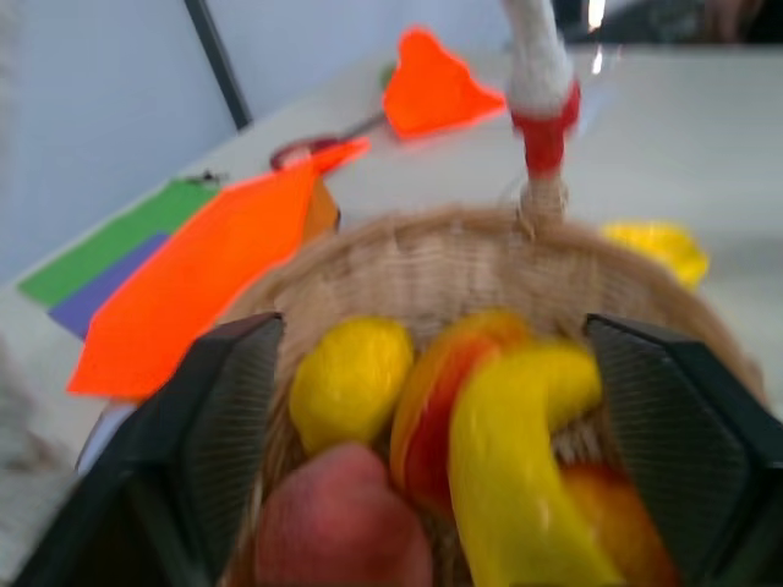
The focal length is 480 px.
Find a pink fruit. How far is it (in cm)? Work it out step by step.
Position in the image: (343, 520)
Edges: (262, 516), (417, 516)
Apparent size = 417 − 262 = 155 px
Actual size ≈ 5.9 cm
Depth = focal length × actual size / apparent size = 480 × 5.9 / 155 = 18.3 cm
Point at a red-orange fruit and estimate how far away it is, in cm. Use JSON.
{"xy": [432, 404], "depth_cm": 20.0}
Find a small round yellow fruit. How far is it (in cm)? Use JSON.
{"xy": [350, 383], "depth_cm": 22.8}
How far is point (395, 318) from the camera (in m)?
0.274
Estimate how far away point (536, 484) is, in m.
0.125
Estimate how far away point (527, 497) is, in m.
0.124
